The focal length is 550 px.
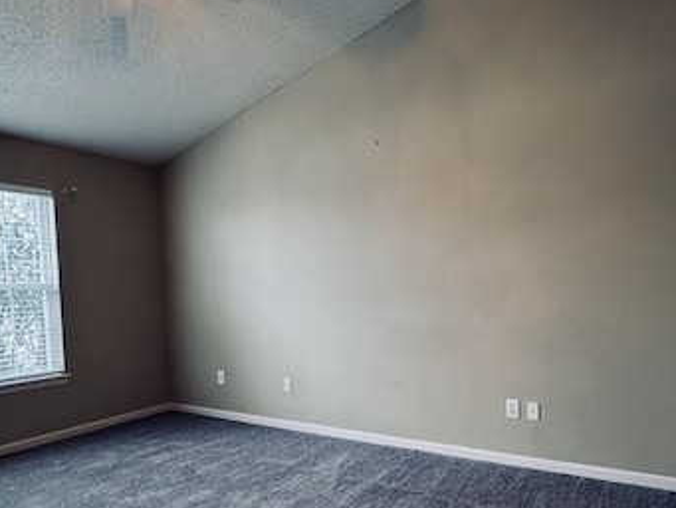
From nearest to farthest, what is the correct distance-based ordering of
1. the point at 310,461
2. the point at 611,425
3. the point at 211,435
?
the point at 611,425 < the point at 310,461 < the point at 211,435

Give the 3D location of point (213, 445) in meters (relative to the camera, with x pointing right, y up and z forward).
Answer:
(-0.94, -1.47, 4.10)

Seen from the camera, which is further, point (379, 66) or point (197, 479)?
point (379, 66)

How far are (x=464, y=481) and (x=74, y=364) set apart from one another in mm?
3316

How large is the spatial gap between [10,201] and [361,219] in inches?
105

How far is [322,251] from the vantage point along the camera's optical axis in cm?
430

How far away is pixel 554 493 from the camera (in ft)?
9.52

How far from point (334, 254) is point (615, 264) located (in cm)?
198

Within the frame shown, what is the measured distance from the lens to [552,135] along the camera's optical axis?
3.30 metres

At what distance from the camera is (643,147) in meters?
3.02

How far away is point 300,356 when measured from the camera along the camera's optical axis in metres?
4.41

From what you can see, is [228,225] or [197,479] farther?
[228,225]

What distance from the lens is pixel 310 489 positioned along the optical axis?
10.3ft

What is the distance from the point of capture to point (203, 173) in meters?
5.08

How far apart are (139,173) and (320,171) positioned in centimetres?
194

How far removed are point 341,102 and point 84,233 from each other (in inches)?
95.6

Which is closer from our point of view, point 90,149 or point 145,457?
point 145,457

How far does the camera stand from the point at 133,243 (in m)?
5.18

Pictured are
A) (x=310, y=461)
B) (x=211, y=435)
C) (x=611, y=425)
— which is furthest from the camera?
(x=211, y=435)

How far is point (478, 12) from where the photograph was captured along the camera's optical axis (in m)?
3.60

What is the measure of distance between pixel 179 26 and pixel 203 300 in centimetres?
236

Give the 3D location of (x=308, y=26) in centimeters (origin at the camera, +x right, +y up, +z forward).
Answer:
(-18, 147, 388)

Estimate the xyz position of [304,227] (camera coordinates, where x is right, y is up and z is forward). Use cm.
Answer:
(-25, 18, 441)
